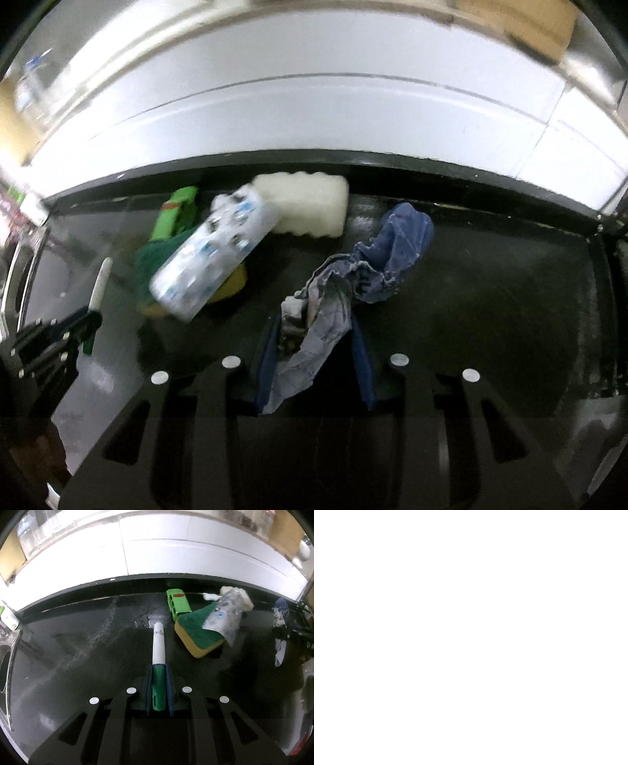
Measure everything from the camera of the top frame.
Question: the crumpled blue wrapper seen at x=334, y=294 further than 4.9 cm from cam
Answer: yes

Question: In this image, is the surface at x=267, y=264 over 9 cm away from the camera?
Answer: yes

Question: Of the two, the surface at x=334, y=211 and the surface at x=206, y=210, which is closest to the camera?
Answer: Looks like the surface at x=334, y=211.

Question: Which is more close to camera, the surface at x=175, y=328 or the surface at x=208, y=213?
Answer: It's the surface at x=175, y=328.

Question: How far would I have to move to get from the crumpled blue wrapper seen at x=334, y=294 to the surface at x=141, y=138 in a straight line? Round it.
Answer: 26 cm

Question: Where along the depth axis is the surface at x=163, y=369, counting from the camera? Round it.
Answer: The surface at x=163, y=369 sits about 17 cm away.

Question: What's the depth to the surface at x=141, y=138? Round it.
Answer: Around 19 cm.

